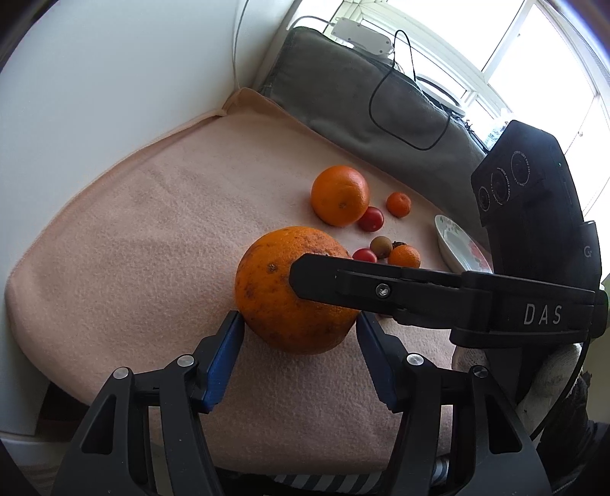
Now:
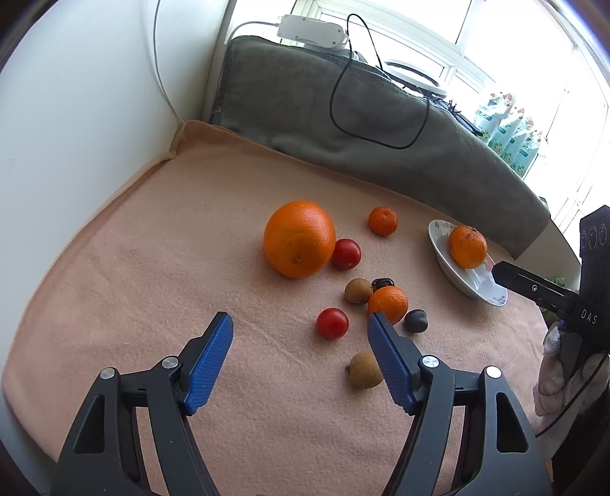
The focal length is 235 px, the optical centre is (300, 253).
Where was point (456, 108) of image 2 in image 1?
[471, 127]
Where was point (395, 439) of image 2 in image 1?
hidden
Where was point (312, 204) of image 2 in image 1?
[355, 170]
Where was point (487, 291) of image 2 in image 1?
hidden
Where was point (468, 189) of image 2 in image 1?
[471, 197]
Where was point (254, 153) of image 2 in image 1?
[294, 129]
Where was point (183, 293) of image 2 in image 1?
[243, 214]
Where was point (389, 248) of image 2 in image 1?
[401, 227]
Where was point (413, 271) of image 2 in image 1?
[419, 249]
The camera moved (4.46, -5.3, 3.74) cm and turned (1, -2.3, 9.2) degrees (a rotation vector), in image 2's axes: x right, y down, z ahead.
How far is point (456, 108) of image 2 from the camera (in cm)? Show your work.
Same point in image 1: (471, 127)
Lens distortion: too large to triangulate
Depth by eye ≈ 35.7 cm
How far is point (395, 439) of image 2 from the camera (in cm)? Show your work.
Same point in image 1: hidden, so can't triangulate
Depth by eye ≈ 12.1 cm
